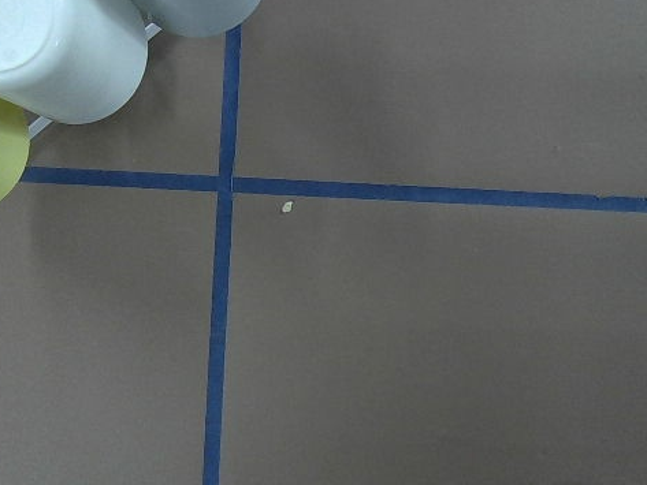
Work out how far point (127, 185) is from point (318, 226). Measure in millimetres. approx 120 millimetres
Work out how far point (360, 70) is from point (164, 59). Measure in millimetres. approx 121 millimetres
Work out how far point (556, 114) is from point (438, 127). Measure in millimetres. approx 74 millimetres
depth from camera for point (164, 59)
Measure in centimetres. The camera is 38.7 centimetres from point (164, 59).
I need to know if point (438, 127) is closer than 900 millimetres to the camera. Yes
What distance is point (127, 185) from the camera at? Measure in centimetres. Its depth is about 38.8 centimetres.
